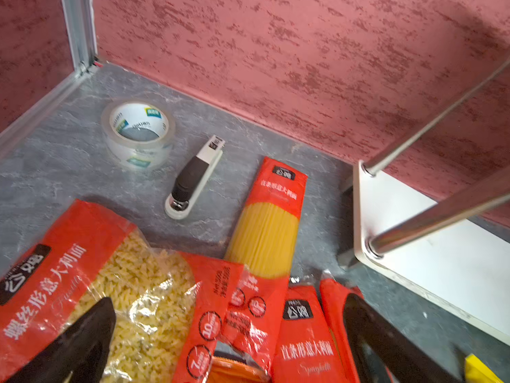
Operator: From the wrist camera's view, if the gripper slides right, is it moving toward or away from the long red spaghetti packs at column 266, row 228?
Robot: Toward.
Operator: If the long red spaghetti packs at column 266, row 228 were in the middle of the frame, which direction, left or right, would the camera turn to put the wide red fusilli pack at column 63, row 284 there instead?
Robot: Left.
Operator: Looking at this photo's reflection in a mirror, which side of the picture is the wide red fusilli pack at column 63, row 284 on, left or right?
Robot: Right.
